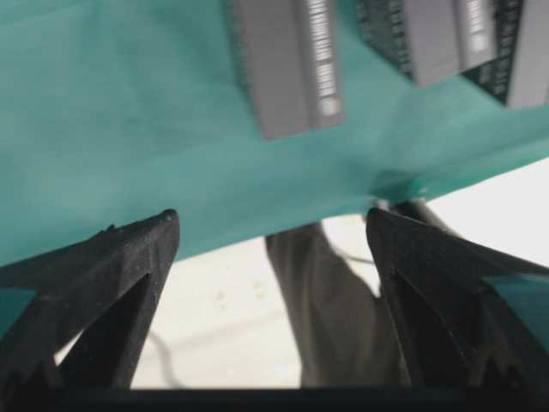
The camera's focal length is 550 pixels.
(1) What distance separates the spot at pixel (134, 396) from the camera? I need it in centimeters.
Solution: It's roughly 8.1 cm from the lens.
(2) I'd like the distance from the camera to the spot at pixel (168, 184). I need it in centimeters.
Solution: That's 44.4 cm.
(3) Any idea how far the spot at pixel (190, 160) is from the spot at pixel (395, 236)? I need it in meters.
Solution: It's about 0.318 m.
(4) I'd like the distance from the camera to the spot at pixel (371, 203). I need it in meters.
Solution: Its depth is about 0.500 m.
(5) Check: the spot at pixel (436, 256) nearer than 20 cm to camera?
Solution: yep
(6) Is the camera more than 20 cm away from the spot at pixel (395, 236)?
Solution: nope
